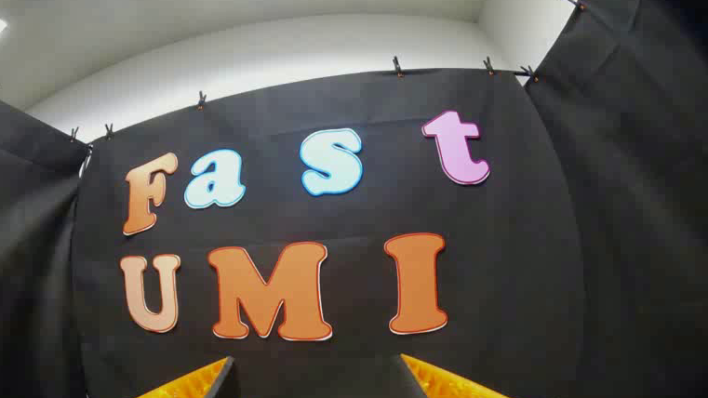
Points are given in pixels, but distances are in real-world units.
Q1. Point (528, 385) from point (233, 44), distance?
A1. Approximately 243.5 cm

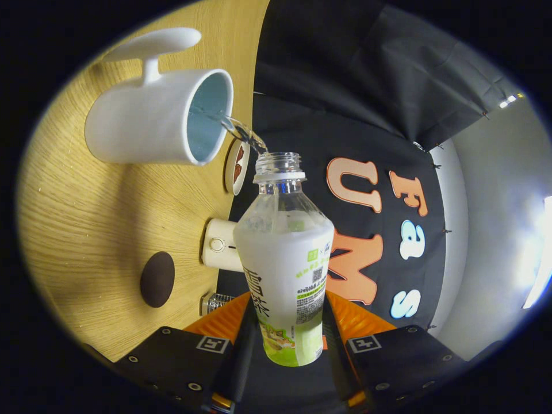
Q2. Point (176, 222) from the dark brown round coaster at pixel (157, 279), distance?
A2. Approximately 10.7 cm

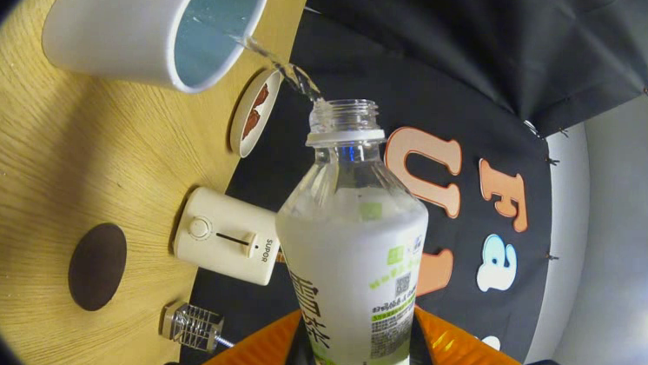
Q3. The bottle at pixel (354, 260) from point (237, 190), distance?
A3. Approximately 57.0 cm

